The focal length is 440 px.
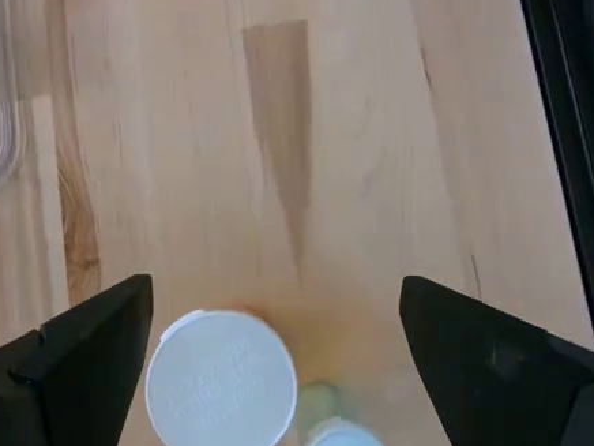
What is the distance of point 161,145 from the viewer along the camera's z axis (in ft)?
0.74

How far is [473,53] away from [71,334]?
0.25 m

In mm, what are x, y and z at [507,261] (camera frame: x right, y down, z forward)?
(109, 20, 244)

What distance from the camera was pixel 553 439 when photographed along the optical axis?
66 mm

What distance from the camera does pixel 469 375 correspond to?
0.08 m

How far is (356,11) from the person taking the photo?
242 mm

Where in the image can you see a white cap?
[220, 383]

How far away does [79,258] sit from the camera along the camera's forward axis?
21.8 centimetres

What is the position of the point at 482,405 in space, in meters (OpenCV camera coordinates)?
(0.032, 0.032, 0.081)

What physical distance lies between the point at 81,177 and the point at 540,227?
0.796 ft

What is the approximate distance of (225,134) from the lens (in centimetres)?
23.1

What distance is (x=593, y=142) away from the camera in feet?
0.81

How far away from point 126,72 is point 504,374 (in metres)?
0.22

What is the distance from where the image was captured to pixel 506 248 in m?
0.24

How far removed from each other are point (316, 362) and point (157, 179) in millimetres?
126
